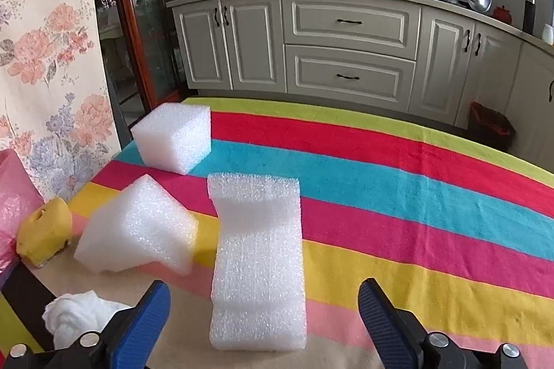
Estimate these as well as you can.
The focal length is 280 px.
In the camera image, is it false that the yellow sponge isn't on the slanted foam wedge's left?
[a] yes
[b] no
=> a
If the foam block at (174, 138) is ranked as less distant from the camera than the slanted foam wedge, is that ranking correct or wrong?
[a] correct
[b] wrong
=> b
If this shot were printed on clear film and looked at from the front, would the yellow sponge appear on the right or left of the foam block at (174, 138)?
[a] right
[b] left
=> b
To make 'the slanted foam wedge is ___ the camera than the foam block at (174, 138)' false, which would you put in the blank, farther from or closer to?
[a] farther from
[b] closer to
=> a
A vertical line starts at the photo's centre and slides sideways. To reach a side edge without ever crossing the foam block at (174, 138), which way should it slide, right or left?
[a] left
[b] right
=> b
